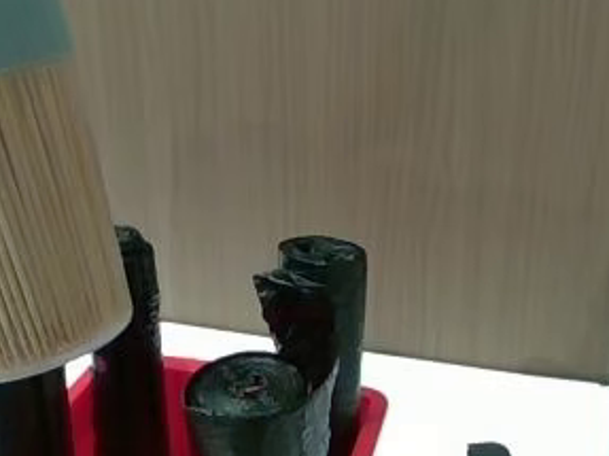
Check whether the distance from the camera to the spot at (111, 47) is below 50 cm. nope
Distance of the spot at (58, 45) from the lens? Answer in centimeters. That's 17 cm.
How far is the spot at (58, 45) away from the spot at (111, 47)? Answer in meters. The distance is about 0.48 m.
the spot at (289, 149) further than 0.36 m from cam yep
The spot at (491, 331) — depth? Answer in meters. Somewhere near 0.62 m.
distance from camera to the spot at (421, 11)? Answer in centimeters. About 55 cm.
